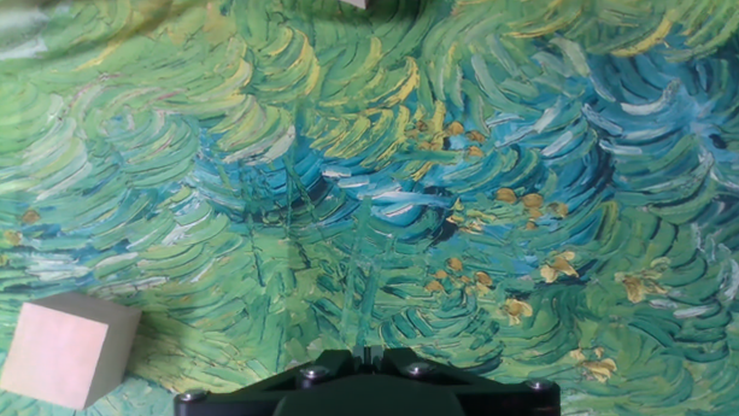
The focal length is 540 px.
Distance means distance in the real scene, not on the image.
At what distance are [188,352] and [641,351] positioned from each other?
13.64 inches

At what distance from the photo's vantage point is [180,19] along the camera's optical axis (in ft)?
1.386

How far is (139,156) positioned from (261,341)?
0.170 metres

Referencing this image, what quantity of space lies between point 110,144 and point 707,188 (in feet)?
1.512

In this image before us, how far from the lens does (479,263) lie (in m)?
0.418

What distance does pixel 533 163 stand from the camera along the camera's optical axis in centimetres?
42.0

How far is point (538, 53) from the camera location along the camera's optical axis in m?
0.423

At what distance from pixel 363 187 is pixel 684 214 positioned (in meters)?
0.248

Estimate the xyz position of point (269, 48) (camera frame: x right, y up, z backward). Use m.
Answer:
(-0.077, 0.123, -0.423)

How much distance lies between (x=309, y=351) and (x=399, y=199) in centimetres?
13.5

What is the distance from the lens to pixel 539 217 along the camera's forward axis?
41.9 cm

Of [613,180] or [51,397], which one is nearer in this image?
[51,397]

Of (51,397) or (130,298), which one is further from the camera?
(130,298)

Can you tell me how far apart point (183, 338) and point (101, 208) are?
0.118 meters

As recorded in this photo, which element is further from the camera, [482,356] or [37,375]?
[482,356]

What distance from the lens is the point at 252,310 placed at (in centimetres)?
41.8

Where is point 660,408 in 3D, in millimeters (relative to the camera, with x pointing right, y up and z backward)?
(222, -153, -416)

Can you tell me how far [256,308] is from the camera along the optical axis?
1.372 ft

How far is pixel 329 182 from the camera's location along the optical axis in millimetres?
421

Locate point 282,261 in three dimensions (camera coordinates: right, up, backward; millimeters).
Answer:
(-66, -41, -417)

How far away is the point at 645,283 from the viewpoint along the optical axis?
418mm
